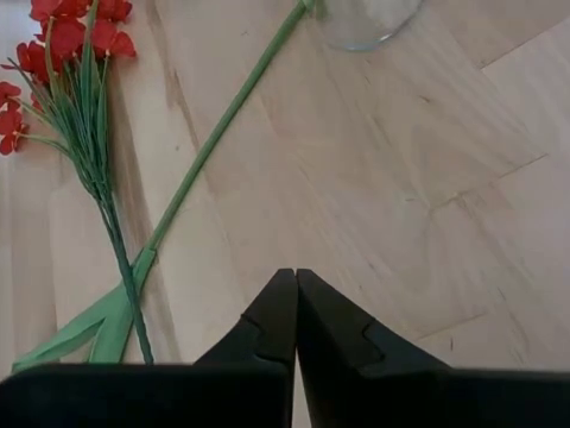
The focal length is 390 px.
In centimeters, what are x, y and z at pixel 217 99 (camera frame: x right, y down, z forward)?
(-4.2, -7.0, 23.4)

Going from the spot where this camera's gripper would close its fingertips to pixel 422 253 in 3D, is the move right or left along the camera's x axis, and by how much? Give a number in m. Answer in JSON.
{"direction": "right", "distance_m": 0.053}

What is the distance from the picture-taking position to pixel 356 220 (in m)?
0.178

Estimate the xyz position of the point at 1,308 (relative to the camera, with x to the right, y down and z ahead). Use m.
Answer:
(-0.216, 0.072, 0.276)

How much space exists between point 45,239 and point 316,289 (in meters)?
0.261

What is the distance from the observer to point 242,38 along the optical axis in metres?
0.237

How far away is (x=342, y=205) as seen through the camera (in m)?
0.183

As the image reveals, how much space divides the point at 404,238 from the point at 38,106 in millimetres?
303

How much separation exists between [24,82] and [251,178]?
290 mm

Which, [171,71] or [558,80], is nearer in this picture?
[558,80]

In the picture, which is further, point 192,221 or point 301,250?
point 192,221

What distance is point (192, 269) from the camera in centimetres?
21.0

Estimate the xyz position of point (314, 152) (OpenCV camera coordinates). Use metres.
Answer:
(0.014, -0.031, 0.196)

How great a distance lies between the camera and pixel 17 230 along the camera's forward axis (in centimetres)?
29.3

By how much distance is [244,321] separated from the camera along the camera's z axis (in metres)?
0.071

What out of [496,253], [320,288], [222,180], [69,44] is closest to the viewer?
[320,288]

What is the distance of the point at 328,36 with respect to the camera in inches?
8.30

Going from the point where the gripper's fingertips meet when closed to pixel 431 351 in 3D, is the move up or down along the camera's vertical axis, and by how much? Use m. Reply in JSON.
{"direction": "down", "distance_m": 0.034}

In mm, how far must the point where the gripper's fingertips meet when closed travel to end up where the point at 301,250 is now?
76

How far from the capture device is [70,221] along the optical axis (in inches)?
10.47

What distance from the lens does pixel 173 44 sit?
0.265 metres

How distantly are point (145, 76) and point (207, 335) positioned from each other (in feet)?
0.616

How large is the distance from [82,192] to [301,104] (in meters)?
0.172

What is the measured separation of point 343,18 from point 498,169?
0.375 feet

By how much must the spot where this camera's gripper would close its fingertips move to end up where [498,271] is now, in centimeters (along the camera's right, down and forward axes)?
(7.6, 0.2, 4.0)

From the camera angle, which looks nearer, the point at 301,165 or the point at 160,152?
the point at 301,165

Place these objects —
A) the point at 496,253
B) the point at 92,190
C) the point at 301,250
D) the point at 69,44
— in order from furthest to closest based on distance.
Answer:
the point at 69,44
the point at 92,190
the point at 301,250
the point at 496,253
